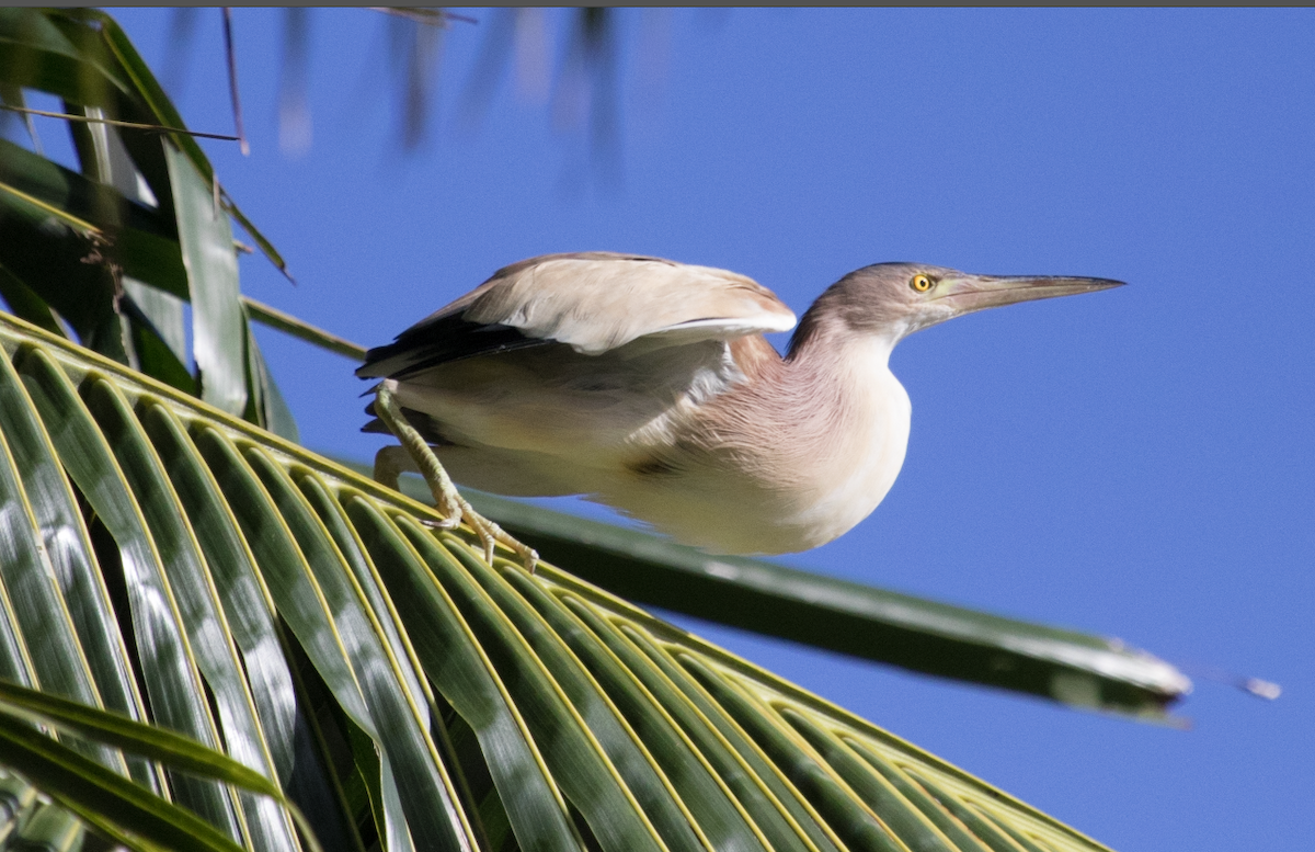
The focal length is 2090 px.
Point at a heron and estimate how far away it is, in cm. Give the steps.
Pixel: (672, 394)
Edge pixels: (367, 409), (1119, 283)
Span in pixels = √((1119 - 367)² + (409 - 283)²) = 762 px
Physical span ≈ 29.0 cm
Depth = focal length × physical span / span in pixels = 2090 × 29.0 / 762 = 79.5 cm
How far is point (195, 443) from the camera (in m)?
0.610
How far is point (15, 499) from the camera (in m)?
0.550
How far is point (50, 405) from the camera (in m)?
0.587
